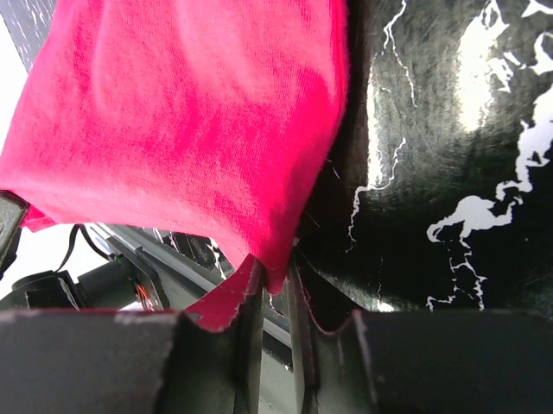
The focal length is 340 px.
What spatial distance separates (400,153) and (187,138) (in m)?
0.08

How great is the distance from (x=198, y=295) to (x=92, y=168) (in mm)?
176

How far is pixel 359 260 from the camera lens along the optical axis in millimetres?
121

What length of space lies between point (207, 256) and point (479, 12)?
8.07 inches

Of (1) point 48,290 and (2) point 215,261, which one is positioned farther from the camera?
(1) point 48,290

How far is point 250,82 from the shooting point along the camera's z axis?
10.8 cm

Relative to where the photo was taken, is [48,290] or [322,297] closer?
[322,297]

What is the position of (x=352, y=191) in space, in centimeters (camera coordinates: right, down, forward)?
(2.4, -0.6, 11.1)

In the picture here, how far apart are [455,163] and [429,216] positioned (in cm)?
1.8

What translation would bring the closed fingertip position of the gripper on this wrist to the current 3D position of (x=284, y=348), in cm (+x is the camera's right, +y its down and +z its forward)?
(0.5, 6.8, 6.4)

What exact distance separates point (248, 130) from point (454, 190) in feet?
0.21

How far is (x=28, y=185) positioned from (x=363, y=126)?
6.16 inches

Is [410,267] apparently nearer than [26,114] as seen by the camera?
Yes

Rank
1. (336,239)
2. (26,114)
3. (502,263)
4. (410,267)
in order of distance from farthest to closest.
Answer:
(26,114)
(336,239)
(410,267)
(502,263)

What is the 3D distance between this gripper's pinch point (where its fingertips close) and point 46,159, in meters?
0.12

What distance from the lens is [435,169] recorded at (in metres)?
0.09

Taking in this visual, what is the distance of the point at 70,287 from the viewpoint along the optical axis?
39.3 cm

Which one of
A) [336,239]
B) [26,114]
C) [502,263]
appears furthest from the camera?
[26,114]

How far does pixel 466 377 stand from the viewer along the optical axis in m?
0.03

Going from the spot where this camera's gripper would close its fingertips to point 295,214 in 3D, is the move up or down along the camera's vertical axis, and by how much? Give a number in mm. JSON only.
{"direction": "up", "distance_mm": 18}

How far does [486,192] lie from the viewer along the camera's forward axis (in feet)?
0.26

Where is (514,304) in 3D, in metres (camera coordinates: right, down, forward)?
(0.059, 0.024, 0.084)

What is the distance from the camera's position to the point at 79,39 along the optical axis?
0.494 feet

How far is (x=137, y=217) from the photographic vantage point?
152 mm

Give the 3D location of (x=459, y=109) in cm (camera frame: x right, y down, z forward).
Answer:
(4.1, -2.3, 7.6)

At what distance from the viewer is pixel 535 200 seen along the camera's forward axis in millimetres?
72

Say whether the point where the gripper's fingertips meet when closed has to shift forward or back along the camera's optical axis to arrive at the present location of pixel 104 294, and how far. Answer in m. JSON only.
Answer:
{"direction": "forward", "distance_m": 0.257}
